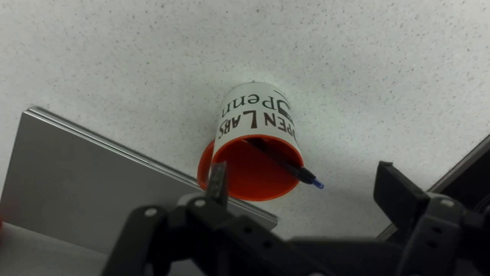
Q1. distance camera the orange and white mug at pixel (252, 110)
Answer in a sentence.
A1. From the viewpoint of this photo, the orange and white mug at pixel (252, 110) is 10.4 inches away.

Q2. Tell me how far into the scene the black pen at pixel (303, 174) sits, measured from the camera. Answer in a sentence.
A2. The black pen at pixel (303, 174) is at a depth of 9.7 inches.

